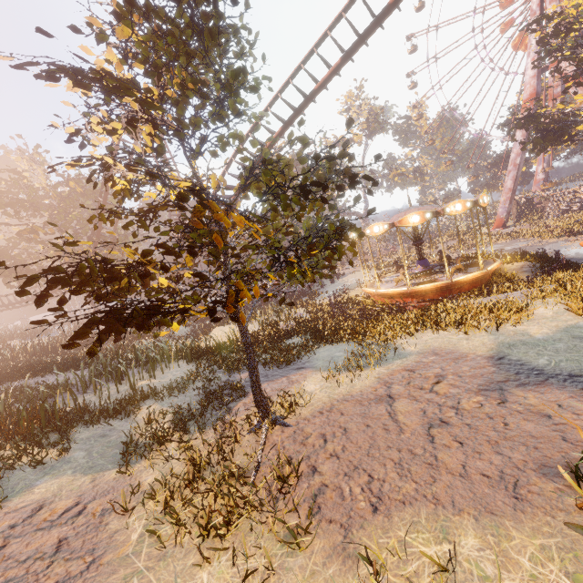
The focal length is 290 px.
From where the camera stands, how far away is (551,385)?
17.6 feet

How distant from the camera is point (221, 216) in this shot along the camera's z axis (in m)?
3.18

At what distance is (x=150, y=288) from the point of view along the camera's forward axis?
199 inches

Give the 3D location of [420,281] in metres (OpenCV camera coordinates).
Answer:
(7.50, -0.61, 16.95)

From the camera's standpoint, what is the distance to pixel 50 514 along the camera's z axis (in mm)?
4605

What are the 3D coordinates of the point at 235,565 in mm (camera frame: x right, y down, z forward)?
(-671, 3278, 3490)

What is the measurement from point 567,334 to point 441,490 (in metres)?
5.70

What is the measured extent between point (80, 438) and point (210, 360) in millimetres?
5500

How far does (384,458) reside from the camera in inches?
186

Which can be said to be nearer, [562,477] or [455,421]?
[562,477]

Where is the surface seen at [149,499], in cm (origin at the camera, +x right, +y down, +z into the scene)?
(-232, 341, 477)

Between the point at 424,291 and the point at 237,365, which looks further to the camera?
the point at 424,291

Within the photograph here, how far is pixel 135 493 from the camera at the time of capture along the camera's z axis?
16.0 feet

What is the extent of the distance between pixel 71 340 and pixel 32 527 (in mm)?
3366

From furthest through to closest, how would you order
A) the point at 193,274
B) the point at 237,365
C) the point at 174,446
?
the point at 237,365 > the point at 174,446 > the point at 193,274

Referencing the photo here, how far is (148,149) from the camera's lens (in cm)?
422

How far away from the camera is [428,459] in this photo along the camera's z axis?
447 centimetres

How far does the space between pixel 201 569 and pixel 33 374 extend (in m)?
17.7

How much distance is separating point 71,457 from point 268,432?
4.22 metres

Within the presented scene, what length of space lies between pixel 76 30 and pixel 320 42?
1400 cm

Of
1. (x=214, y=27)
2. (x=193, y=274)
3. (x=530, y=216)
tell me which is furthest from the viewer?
(x=530, y=216)

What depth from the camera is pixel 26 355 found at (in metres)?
23.3

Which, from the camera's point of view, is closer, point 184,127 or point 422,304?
point 184,127
